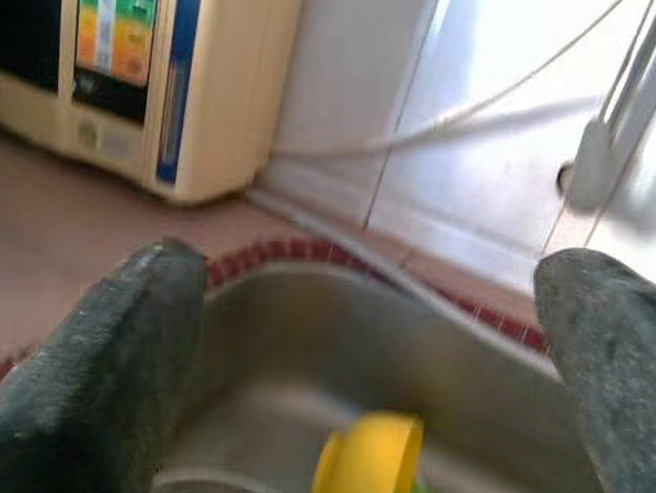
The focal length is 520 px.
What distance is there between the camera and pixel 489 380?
16.13 inches

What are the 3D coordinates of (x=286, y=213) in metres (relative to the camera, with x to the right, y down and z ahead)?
(-0.039, -0.031, 0.483)

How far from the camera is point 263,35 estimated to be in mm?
401

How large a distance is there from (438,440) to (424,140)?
268 mm

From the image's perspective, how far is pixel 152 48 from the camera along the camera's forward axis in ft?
1.19

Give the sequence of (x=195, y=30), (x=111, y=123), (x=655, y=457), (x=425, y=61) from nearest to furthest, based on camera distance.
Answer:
(x=655, y=457), (x=195, y=30), (x=111, y=123), (x=425, y=61)

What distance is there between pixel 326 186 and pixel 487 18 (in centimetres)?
21.4

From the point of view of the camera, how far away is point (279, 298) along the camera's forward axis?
43.3cm

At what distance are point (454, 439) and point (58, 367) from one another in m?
0.43

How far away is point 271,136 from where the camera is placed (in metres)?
0.52

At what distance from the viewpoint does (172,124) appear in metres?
0.38

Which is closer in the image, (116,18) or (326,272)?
(116,18)

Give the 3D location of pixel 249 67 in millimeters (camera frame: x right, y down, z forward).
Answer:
(-62, -141, 400)

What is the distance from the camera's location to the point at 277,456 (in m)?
0.42

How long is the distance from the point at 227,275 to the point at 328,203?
0.18 m

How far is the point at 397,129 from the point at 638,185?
8.24 inches

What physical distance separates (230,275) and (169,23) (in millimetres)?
183

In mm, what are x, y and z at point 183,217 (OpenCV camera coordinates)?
(-121, -25, 428)

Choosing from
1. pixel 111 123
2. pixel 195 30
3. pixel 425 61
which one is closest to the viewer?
pixel 195 30

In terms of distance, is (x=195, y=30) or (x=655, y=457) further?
(x=195, y=30)

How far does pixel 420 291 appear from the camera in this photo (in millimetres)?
423

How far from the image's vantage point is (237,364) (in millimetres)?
433

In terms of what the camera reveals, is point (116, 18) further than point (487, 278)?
No
